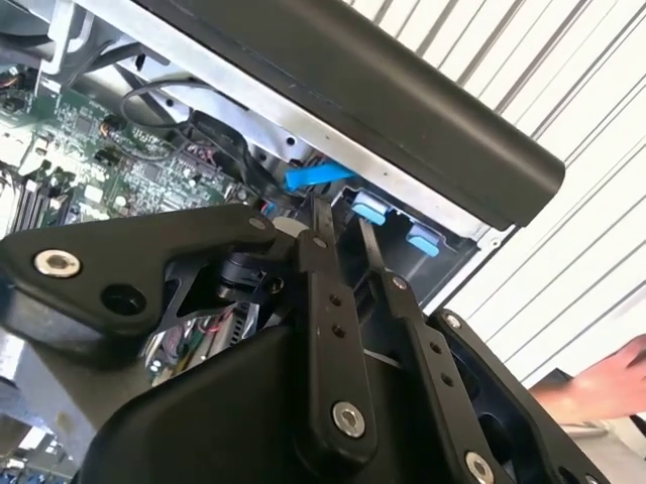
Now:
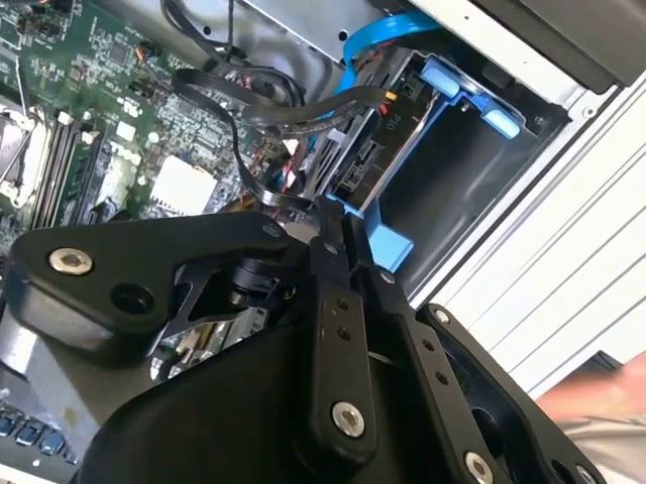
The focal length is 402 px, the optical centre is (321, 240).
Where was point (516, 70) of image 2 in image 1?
[429, 212]
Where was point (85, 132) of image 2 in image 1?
[52, 199]
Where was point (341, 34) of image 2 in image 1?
[289, 140]
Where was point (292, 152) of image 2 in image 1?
hidden
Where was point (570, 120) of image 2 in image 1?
[479, 249]
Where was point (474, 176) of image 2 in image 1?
[412, 264]
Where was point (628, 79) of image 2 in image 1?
[523, 221]
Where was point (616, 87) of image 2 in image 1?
[514, 226]
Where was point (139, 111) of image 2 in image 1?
[106, 176]
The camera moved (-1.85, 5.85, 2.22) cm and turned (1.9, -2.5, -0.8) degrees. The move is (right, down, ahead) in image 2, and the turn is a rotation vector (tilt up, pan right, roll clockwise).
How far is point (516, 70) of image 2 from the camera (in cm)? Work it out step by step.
Match in image 1: (429, 212)
Lens distortion: small
Without the rotation = (429, 212) rotated by (-1.9, 2.5, 0.8) degrees = (448, 227)
Parallax in y = 227 - 70 = 157 px
Pixels from centre = 227 - 240 = -13 px
Depth = (focal length · move down - pixels from centre · move ahead) / parallax = (402 · 5.85 - (-13) · 2.22) / 157 = (2351.7 - (-28.86)) / 157 = 2380.56 / 157 = 15.2 cm
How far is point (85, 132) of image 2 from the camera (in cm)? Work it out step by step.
Match in image 1: (52, 199)
Lens distortion: small
Without the rotation = (52, 199) rotated by (-1.9, 2.5, 0.8) degrees = (78, 210)
Parallax in y = 210 - 132 = 78 px
Pixels from centre = 210 - 240 = -30 px
Depth = (focal length · move down - pixels from centre · move ahead) / parallax = (402 · 5.85 - (-30) · 2.22) / 78 = (2351.7 - (-66.6)) / 78 = 2418.3 / 78 = 31.0 cm
